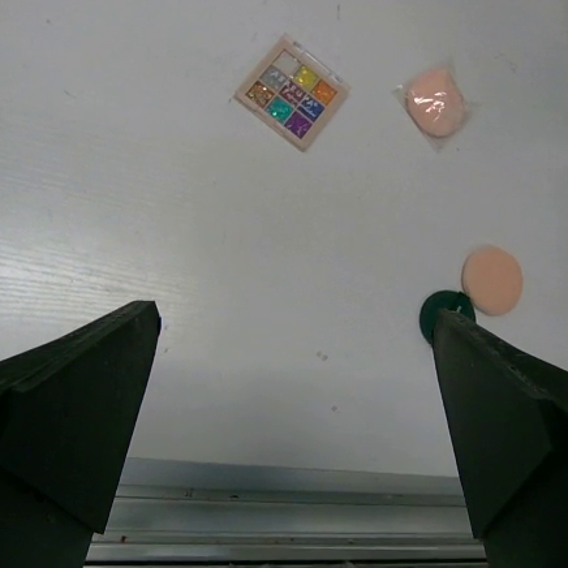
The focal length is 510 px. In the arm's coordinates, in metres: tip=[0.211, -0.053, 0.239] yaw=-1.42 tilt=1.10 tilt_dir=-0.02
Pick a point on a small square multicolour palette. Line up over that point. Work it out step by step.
Small square multicolour palette: at (293, 93)
Spot straight below the gripper: (203, 342)
Offset right in the image: about 0.062 m
Offset up in the image: about 0.202 m
Image right, in the arm's axes = (cos(yaw), sin(yaw)) = (cos(-1.42), sin(-1.42)) = (0.150, -0.989)
Image up, in the arm's axes = (-sin(yaw), cos(yaw)) = (0.989, 0.150)
Move = offset right * image right + offset up * image up = 0.062 * (0.150, -0.989) + 0.202 * (0.989, 0.150) = (0.209, -0.031) m
Goal = tip + move = (0.211, -0.053) + (0.209, -0.031) = (0.420, -0.084) m
Distance to move = sqrt(0.209^2 + (-0.031)^2) = 0.211 m
Lined up already (within 0.02 m)? 0.211 >= 0.02, so no
